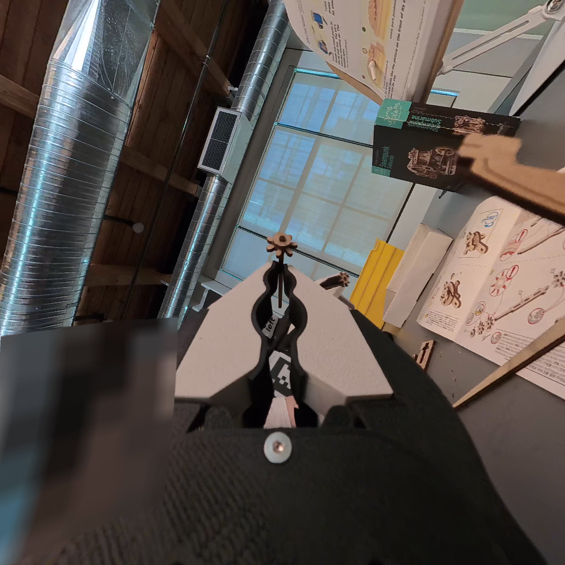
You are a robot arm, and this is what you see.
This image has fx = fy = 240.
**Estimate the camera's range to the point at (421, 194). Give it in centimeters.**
273.7 centimeters

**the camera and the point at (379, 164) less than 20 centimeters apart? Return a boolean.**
false

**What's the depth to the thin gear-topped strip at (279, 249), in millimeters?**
130 millimeters

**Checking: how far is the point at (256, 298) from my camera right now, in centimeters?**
10.0 centimeters

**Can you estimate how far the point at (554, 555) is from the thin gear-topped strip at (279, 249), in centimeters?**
15.4 centimeters

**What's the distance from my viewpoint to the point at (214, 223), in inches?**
115.6 inches

